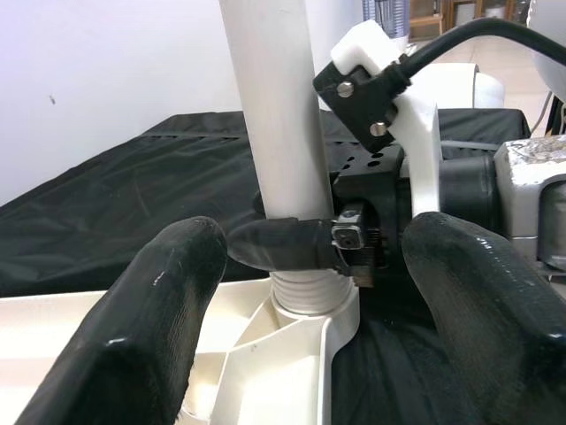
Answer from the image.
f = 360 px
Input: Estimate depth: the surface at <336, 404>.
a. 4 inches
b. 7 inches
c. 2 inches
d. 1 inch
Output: b. 7 inches
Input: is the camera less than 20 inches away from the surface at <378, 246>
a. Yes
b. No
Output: a. Yes
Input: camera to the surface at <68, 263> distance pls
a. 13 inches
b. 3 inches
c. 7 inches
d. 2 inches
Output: a. 13 inches
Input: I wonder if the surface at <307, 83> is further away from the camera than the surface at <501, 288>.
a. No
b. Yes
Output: b. Yes
